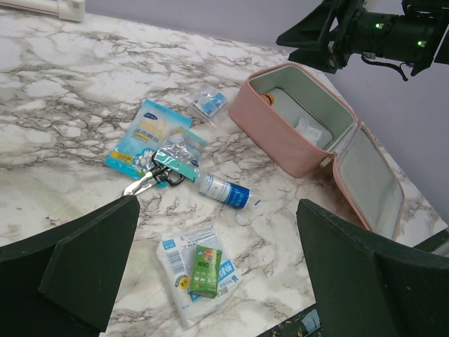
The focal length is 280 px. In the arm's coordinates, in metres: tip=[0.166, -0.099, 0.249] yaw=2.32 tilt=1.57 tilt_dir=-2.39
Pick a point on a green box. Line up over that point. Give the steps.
Green box: pixel (205, 270)
Going straight down, the gripper lands at: (141, 309)
Gap right in the image ~ 0.066 m
Gap up in the image ~ 0.044 m
Image right, in the arm's axes = (cos(yaw), sin(yaw)) = (cos(2.32), sin(2.32)) = (-0.681, 0.732)
Image up, in the arm's axes = (-sin(yaw), cos(yaw)) = (-0.732, -0.681)
Move = gap right * image right + gap up * image up = 0.066 * (-0.681, 0.732) + 0.044 * (-0.732, -0.681) = (-0.077, 0.018) m
New position = tip + move = (0.166, -0.099) + (-0.077, 0.018) = (0.089, -0.081) m
Distance to move = sqrt((-0.077)**2 + 0.018**2) = 0.079 m
Lined up already (within 0.02 m)? 0.079 >= 0.02, so no
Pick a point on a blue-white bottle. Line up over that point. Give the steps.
Blue-white bottle: pixel (223, 191)
Going straight down, the gripper lands at: (141, 309)
Gap right in the image ~ 0.089 m
Gap up in the image ~ 0.175 m
Image right, in the arm's axes = (cos(yaw), sin(yaw)) = (cos(2.32), sin(2.32)) = (-0.681, 0.732)
Image up, in the arm's axes = (-sin(yaw), cos(yaw)) = (-0.732, -0.681)
Move = gap right * image right + gap up * image up = 0.089 * (-0.681, 0.732) + 0.175 * (-0.732, -0.681) = (-0.189, -0.054) m
New position = tip + move = (0.166, -0.099) + (-0.189, -0.054) = (-0.023, -0.153) m
Distance to move = sqrt((-0.189)**2 + (-0.054)**2) = 0.197 m
Lined up already (within 0.02 m)? 0.197 >= 0.02, so no
